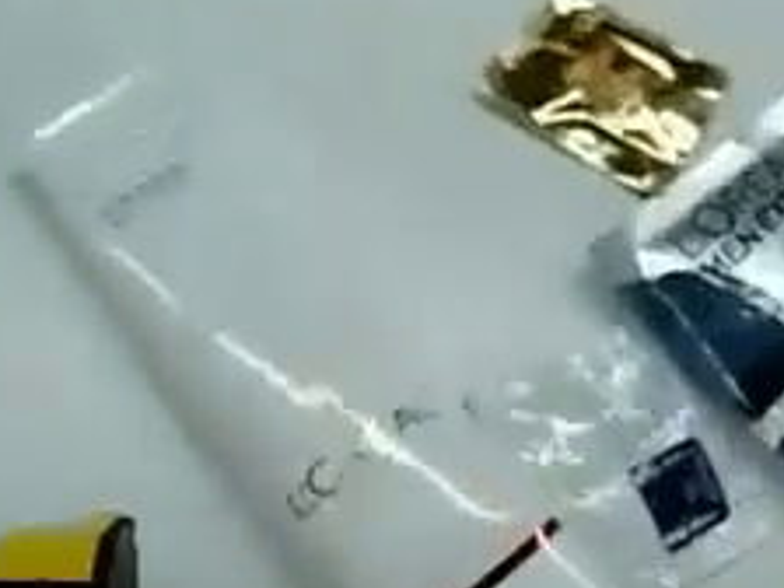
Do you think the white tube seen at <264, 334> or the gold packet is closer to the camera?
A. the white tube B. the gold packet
A.
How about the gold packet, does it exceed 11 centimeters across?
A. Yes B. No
B.
